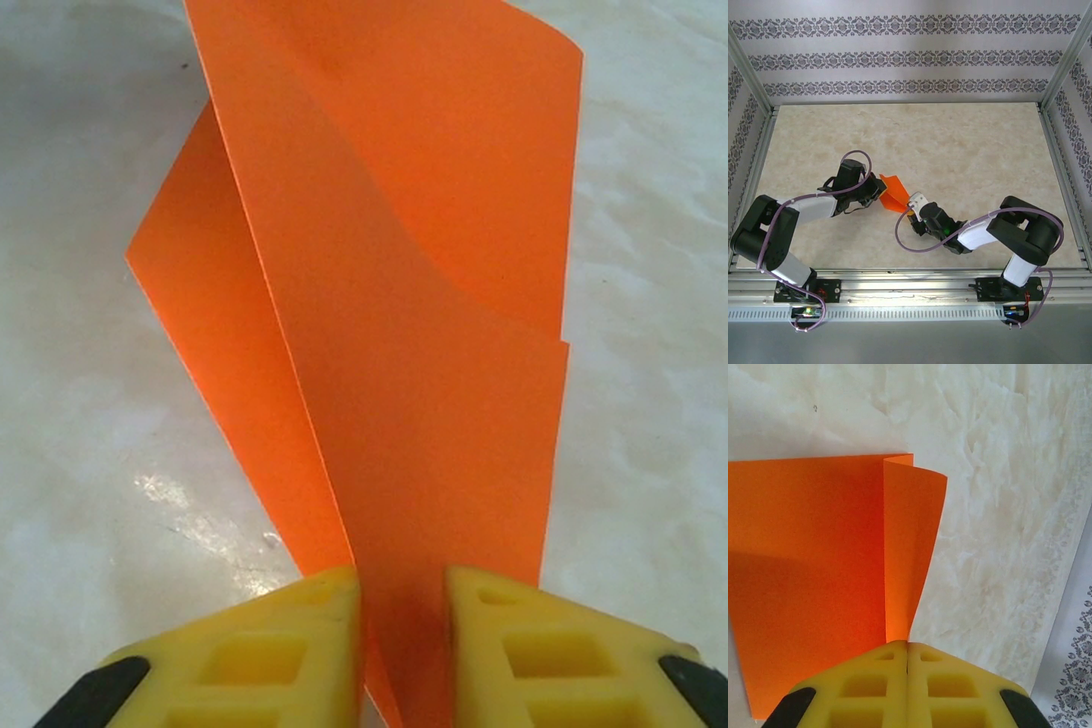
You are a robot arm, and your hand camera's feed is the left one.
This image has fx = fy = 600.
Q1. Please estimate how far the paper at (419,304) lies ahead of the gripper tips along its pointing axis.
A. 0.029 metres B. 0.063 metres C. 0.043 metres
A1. C

